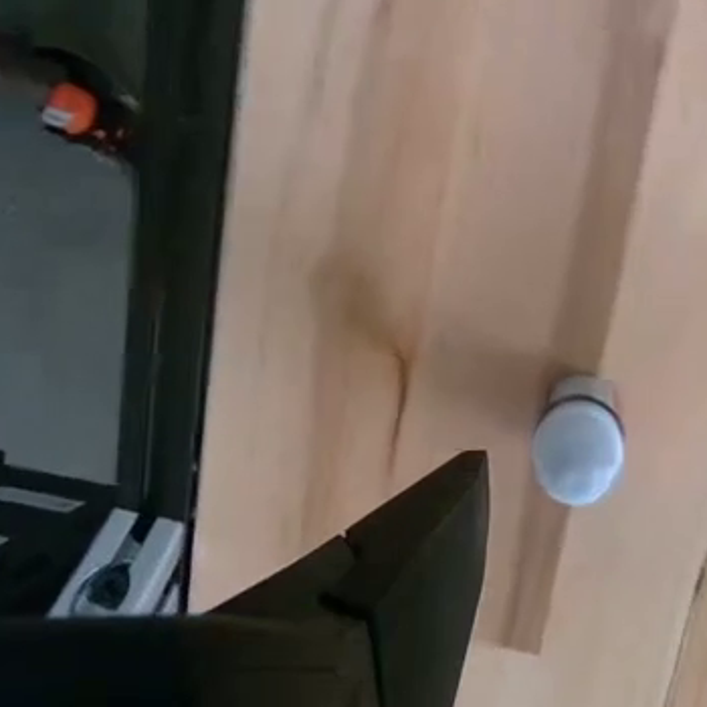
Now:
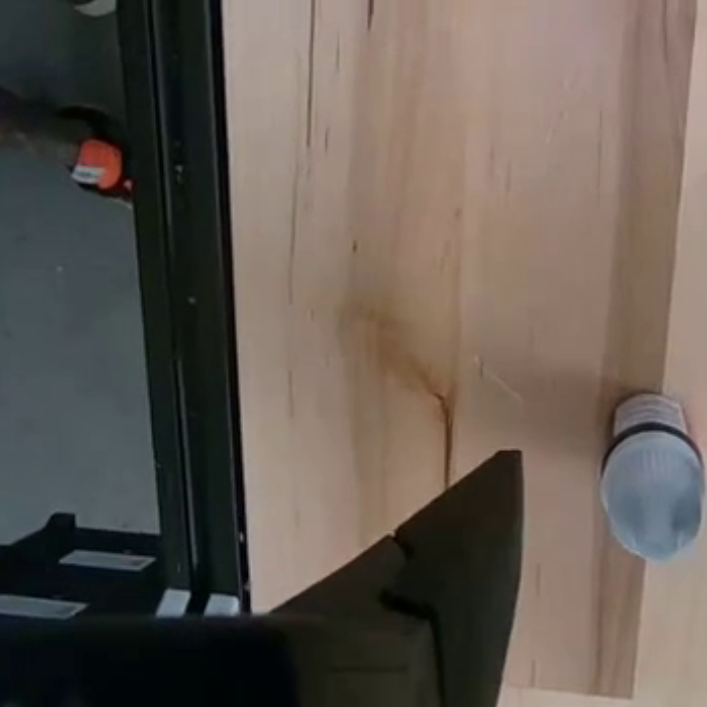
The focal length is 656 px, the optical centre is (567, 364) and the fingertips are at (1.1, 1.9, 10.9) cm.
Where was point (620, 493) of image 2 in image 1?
[550, 449]
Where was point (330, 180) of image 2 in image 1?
[325, 155]
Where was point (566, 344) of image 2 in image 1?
[519, 324]
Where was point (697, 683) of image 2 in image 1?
[600, 639]
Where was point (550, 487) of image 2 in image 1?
[488, 446]
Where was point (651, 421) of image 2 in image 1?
[584, 393]
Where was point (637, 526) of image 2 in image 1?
[564, 478]
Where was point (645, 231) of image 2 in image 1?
[600, 233]
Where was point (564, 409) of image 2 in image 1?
[510, 379]
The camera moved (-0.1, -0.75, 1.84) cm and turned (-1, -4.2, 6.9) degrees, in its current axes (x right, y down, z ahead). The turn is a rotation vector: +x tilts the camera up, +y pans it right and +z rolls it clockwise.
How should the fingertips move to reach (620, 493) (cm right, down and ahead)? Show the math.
In image 1: (550, 449)
Lens distortion: small
Without the rotation = (550, 449) rotated by (1, 4.2, -6.9) degrees = (608, 436)
Parallax in y = 436 − 493 = -57 px
Pixels from centre = 436 − 364 = 72 px
Depth = (focal length × move down − pixels from centre × move ahead) ÷ parallax = (656 × (-0.75) − 72 × 1.84) ÷ (-57) = (-492 − 132.48) ÷ (-57) = -624.48 ÷ (-57) = 11.0 cm
Right of the camera = (x − centre x) × depth ÷ focal length = (620 − 567) × 11.0 ÷ 656 = 0.9 cm
Down from the camera = (y − centre y) × depth ÷ focal length = (493 − 364) × 11.0 ÷ 656 = 2.2 cm
From the fingertips = (right, down, depth) − fingertips = (0.9, 2.2, 11.0) − (1.1, 1.9, 10.9) = (-0.2, 0.3, 0.1) cm
Is that point where the fingertips would close? yes
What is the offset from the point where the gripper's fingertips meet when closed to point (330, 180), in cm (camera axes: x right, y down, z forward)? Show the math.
In image 1: (325, 155)
Lens distortion: small
Without the rotation = (325, 155) rotated by (1, 4.2, -6.9) degrees = (354, 175)
Parallax in x = 354 − 330 = 24 px
Pixels from centre = 354 − 567 = -213 px
Depth = (focal length × move right − pixels from centre × move ahead) ÷ parallax = (656 × (-0.1) − (-213) × 1.84) ÷ 24 = (-65.6 − (-391.92)) ÷ 24 = 326.32 ÷ 24 = 13.6 cm
Right of the camera = (x − centre x) × depth ÷ focal length = (330 − 567) × 13.6 ÷ 656 = -4.9 cm
Down from the camera = (y − centre y) × depth ÷ focal length = (180 − 364) × 13.6 ÷ 656 = -3.8 cm
From the fingertips = (right, down, depth) − fingertips = (-4.9, -3.8, 13.6) − (1.1, 1.9, 10.9) = (-6.0, -5.7, 2.7) cm
Is that point where the fingertips would close? no
